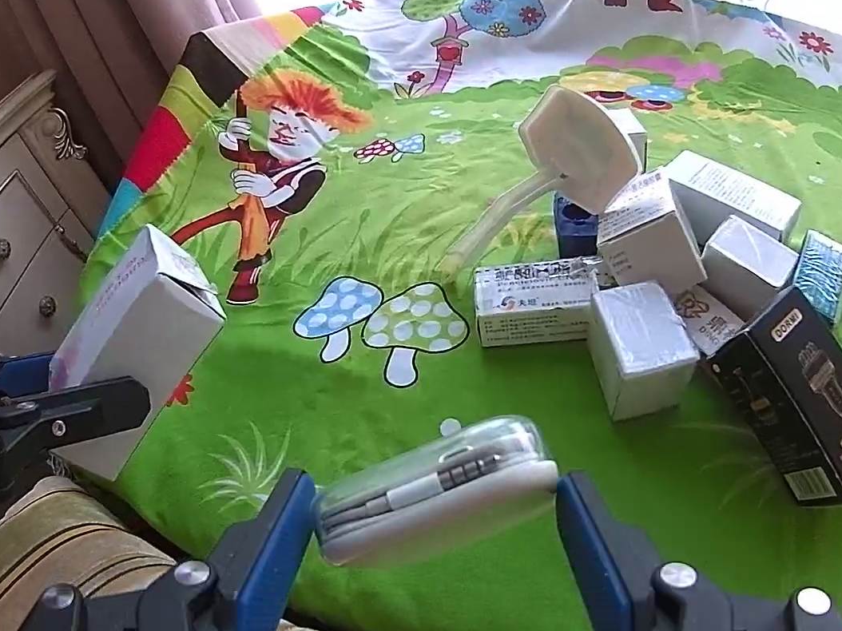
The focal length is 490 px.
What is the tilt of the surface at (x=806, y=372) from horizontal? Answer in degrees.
19°
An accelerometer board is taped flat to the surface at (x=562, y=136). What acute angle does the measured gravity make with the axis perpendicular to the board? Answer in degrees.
57°
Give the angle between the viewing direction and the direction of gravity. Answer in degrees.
42°
